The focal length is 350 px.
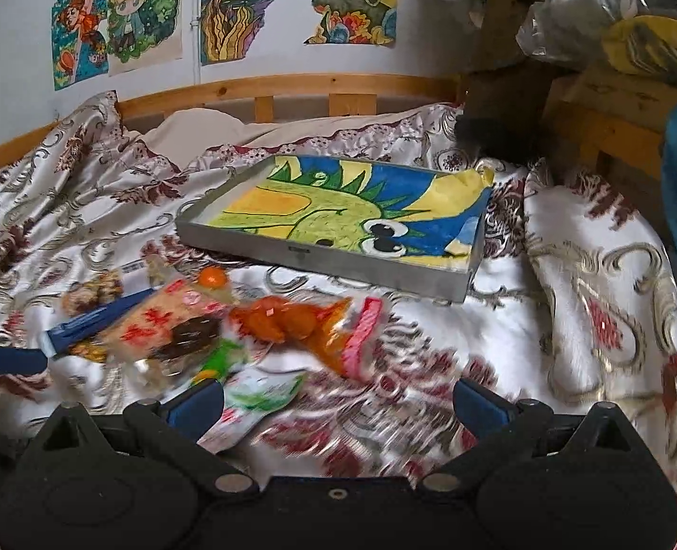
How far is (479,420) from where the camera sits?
0.102 meters

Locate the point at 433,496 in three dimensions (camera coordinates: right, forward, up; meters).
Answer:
(0.016, 0.050, -0.037)

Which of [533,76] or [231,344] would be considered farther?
[533,76]

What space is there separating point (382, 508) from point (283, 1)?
104.2 cm

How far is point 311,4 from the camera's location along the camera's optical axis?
738 mm

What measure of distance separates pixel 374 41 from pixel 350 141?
0.351 m

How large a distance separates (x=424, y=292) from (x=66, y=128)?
847 millimetres

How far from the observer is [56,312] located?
28.4 centimetres

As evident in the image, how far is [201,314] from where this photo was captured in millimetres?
280

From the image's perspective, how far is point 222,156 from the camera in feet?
2.313

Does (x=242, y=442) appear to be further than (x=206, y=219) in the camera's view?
No

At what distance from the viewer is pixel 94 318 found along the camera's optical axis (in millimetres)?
284

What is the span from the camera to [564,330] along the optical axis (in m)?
0.190

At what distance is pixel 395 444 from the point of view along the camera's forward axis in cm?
18.4

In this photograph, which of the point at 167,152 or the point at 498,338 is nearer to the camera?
the point at 498,338

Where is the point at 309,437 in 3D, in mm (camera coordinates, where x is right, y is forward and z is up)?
(-17, 194, -96)

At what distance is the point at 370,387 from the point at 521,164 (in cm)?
46.9

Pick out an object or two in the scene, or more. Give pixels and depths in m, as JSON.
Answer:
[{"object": "green-and-white packet", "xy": [259, 396], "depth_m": 0.223}, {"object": "tray", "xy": [334, 258], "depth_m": 0.345}]
